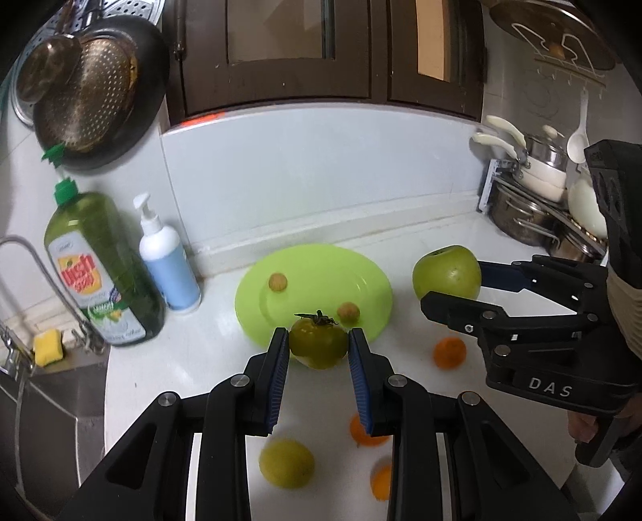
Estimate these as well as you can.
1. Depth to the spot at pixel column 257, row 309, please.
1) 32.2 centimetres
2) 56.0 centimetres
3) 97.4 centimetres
1) 32.2 centimetres
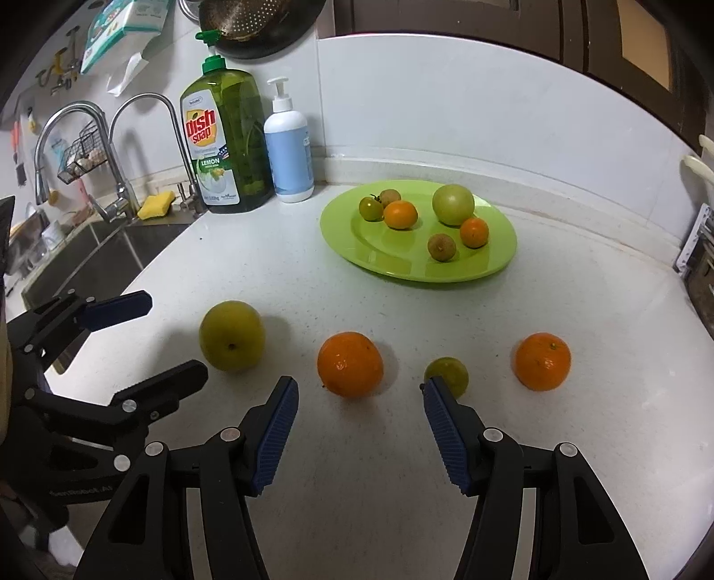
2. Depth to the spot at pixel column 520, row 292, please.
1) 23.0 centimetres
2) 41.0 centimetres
1) 23.0 centimetres
